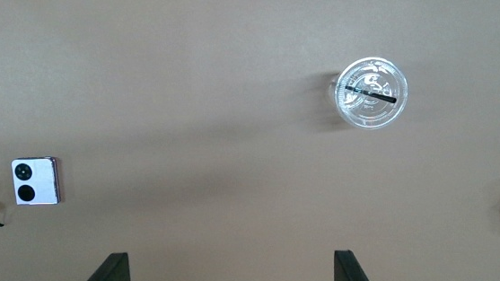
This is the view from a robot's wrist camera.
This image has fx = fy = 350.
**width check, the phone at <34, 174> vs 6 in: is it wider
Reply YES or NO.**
NO.

